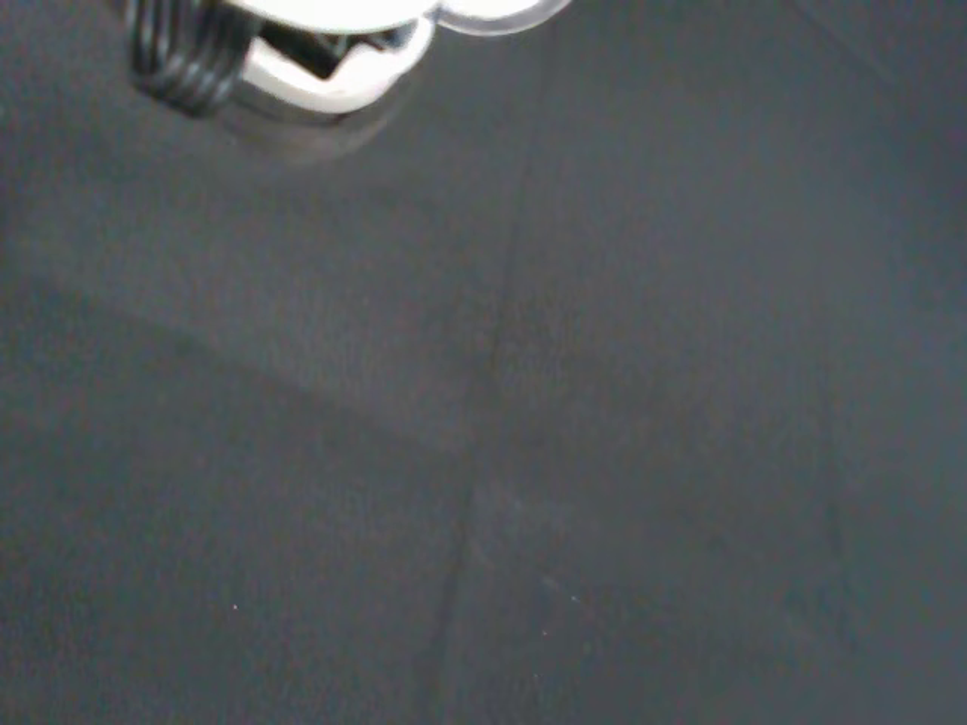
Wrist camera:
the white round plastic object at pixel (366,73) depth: 34 cm
